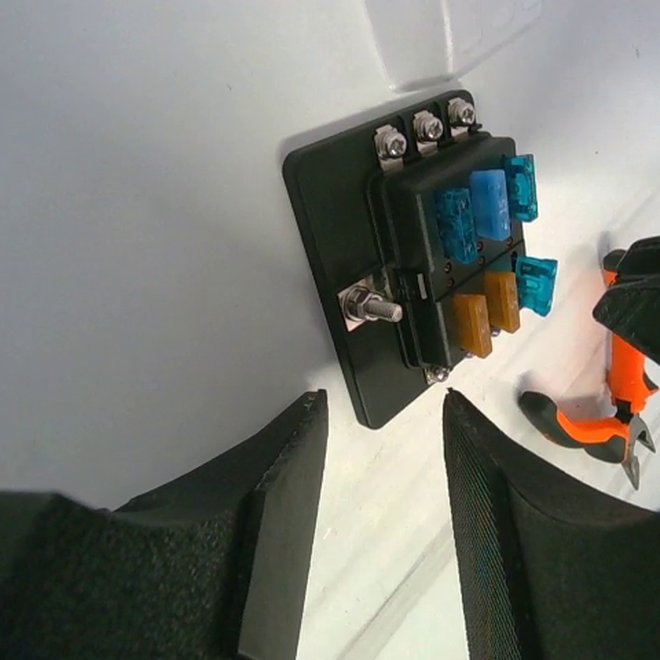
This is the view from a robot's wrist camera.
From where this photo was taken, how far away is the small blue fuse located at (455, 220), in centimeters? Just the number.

13.7

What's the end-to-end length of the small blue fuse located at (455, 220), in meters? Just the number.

0.019

